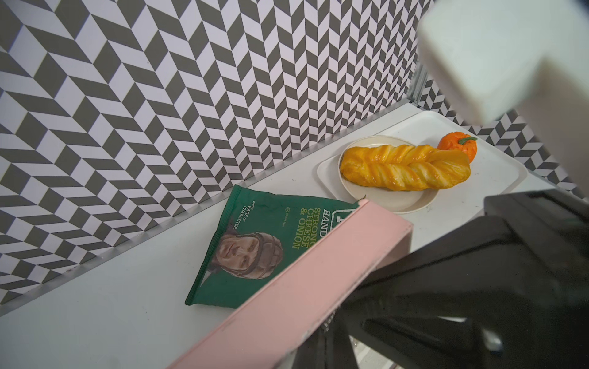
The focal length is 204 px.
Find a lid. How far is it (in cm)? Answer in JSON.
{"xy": [303, 280], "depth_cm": 8.9}
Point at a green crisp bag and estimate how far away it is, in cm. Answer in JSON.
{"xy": [255, 249], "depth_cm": 32.8}
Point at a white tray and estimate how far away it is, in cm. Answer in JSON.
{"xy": [497, 166], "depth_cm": 44.0}
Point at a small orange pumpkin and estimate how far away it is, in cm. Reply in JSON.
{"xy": [458, 144], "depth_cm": 40.3}
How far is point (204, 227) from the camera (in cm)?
38.4
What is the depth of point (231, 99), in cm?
32.0
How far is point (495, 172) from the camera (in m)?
0.431
